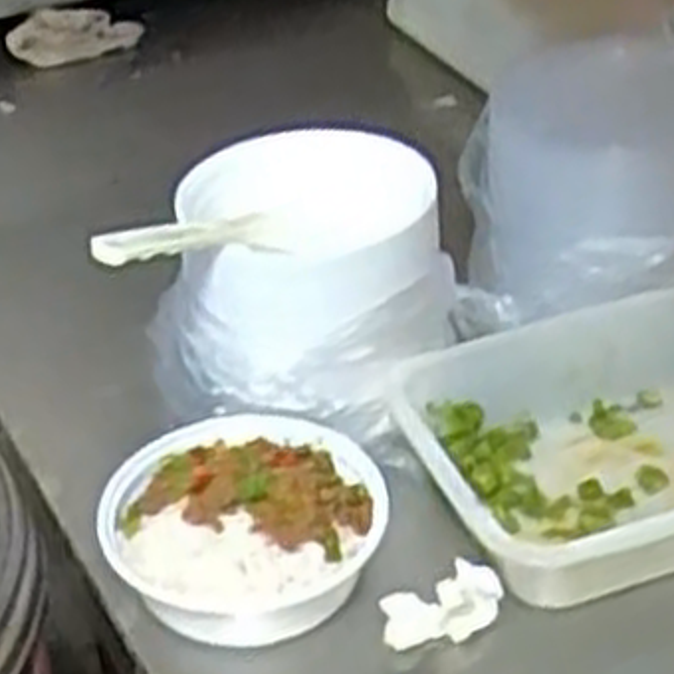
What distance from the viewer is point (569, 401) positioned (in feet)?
3.369

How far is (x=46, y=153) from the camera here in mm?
1527

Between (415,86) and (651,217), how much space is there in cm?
60.1

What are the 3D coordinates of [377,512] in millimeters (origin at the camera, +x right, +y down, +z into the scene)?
(24, 105, 901)

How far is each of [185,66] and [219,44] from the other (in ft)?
0.167

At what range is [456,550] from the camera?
927mm

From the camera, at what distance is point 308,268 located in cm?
94.6

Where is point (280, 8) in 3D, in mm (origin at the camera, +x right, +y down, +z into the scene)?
(-64, -369, 1671)

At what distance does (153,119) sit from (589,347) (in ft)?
2.242

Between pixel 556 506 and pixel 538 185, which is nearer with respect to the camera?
pixel 556 506

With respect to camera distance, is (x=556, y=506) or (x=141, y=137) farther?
(x=141, y=137)

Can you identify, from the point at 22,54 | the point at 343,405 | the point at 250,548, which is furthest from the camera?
the point at 22,54

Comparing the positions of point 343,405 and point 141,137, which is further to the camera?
point 141,137

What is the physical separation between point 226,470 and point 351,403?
0.099 m

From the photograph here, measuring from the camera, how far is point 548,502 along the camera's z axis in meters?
0.962

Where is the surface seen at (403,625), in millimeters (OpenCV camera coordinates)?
(38, 166, 873)

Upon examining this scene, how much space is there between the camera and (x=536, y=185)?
105.8 centimetres

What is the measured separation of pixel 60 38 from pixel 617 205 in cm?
72.8

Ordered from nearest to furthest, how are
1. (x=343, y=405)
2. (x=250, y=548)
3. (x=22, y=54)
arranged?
(x=250, y=548)
(x=343, y=405)
(x=22, y=54)

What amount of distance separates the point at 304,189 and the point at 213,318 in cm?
10.5

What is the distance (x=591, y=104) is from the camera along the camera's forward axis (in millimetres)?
1053

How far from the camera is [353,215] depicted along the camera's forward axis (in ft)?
3.153

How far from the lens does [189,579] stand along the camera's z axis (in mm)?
867
